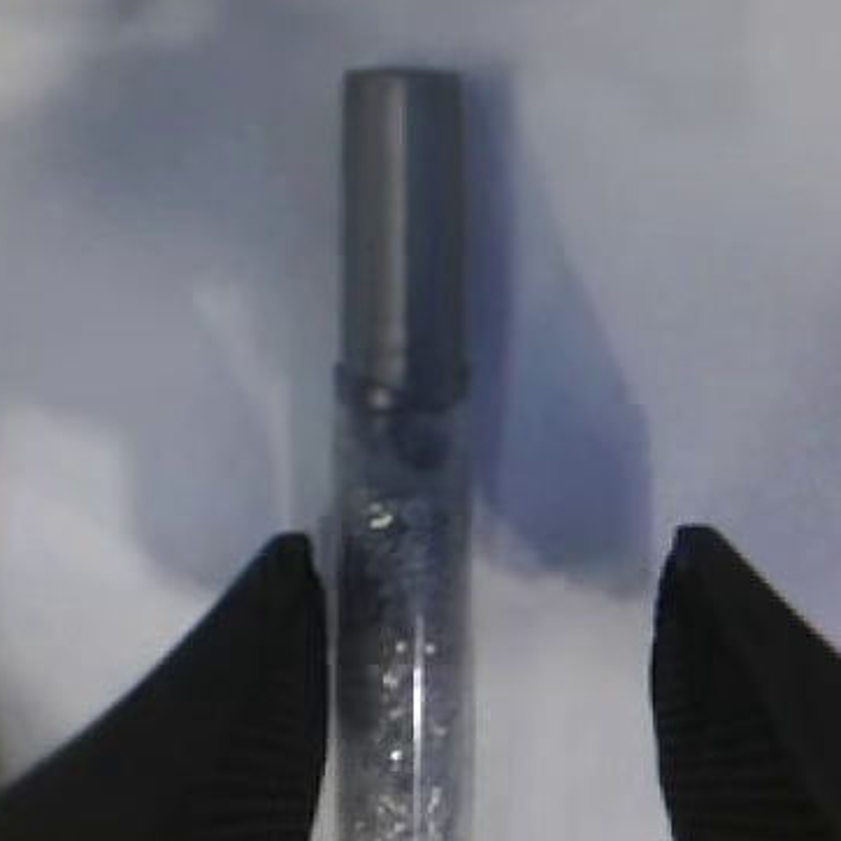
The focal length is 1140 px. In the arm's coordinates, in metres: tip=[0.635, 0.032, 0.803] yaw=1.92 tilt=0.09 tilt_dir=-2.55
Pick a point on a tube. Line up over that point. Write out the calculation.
Tube: at (403, 393)
Where the gripper would land: (483, 548)
Error right in the image ≈ -0.009 m
Error up in the image ≈ 0.020 m
Image right, in the arm's axes = (cos(yaw), sin(yaw)) = (cos(1.92), sin(1.92)) = (-0.342, 0.940)
Image up, in the arm's axes = (-sin(yaw), cos(yaw)) = (-0.940, -0.342)
Move = error right * image right + error up * image up = -0.009 * (-0.342, 0.940) + 0.020 * (-0.940, -0.342) = (-0.016, -0.015) m
Goal = tip + move = (0.635, 0.032) + (-0.016, -0.015) = (0.619, 0.017) m
Distance to move = sqrt((-0.016)^2 + (-0.015)^2) = 0.022 m
Lined up already (within 0.02 m)? 0.022 >= 0.02, so no
